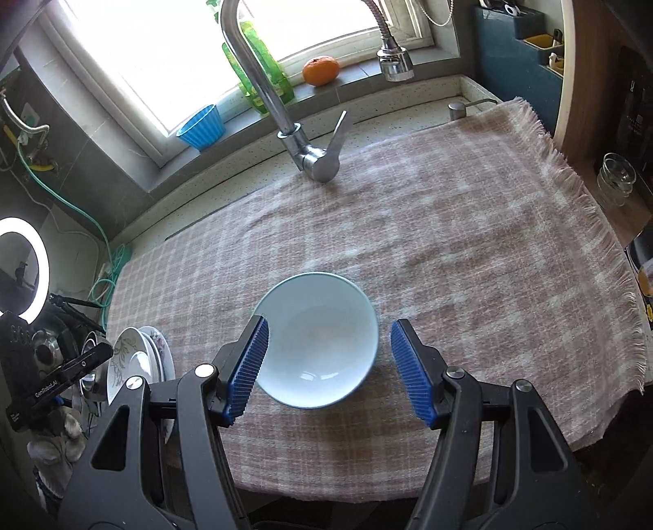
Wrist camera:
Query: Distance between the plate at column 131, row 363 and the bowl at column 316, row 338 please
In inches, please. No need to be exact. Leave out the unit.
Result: 13
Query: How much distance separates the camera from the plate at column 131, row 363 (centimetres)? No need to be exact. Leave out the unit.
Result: 29
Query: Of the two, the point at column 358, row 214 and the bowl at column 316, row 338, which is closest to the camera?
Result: bowl at column 316, row 338
